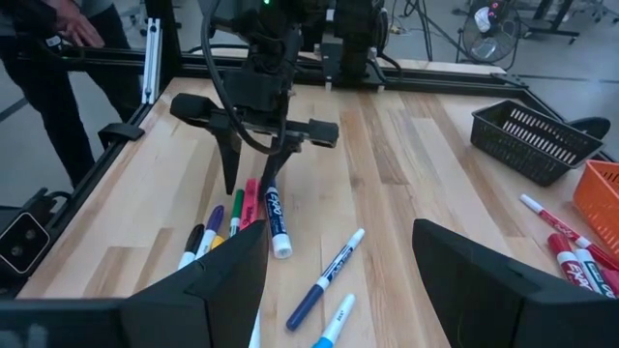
Please report the distance between the fingertips and the red marker at pixel 603,257.

Around 40.7 cm.

how far is the small orange bin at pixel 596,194 off the gripper centerline, left or right?

Right: 34.3 cm.

In the approach direction, what's the distance between the fingertips and the small orange bin?

Around 25.7 cm.

In the robot's wrist image, does the tool tip move up or down to aim at the blue marker at pixel 327,275?

Down.

Determine if the end effector, advanced 9 cm along its pointing direction, would still be short of the blue marker at pixel 327,275. Write 1 for yes and 0 for no.

1

